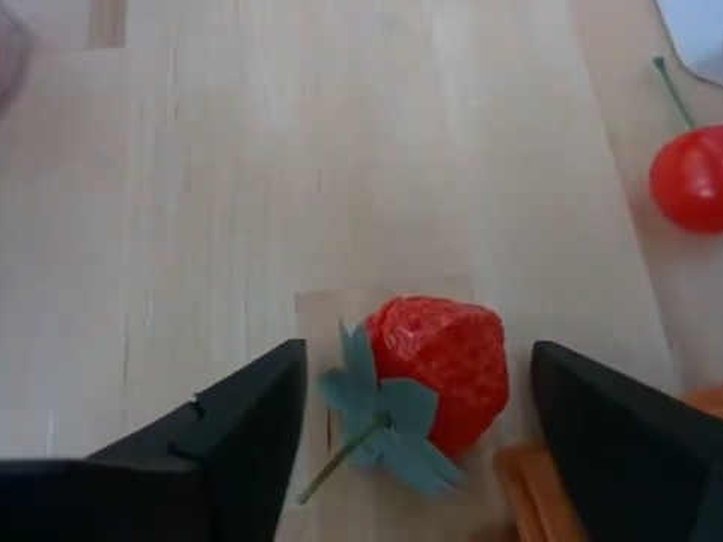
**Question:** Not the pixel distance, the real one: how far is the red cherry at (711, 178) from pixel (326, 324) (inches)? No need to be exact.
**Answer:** About 4 inches.

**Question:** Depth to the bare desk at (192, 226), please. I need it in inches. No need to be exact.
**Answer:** About 5 inches.

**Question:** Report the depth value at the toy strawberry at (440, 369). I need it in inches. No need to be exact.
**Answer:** About 4 inches.

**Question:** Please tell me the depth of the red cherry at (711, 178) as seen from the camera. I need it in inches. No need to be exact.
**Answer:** About 4 inches.

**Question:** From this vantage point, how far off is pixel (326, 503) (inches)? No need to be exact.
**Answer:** About 4 inches.

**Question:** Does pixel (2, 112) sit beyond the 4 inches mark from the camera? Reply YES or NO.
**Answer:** YES.

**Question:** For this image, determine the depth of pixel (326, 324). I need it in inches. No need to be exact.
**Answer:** About 5 inches.

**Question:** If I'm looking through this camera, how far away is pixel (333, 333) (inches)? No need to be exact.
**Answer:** About 5 inches.

